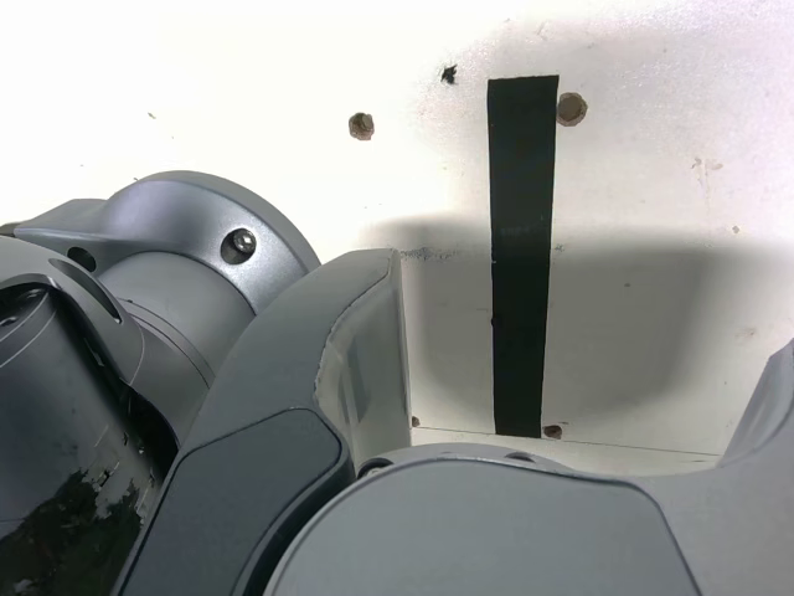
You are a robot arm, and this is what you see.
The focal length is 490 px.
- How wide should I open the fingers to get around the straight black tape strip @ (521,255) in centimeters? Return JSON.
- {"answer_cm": 2.0}
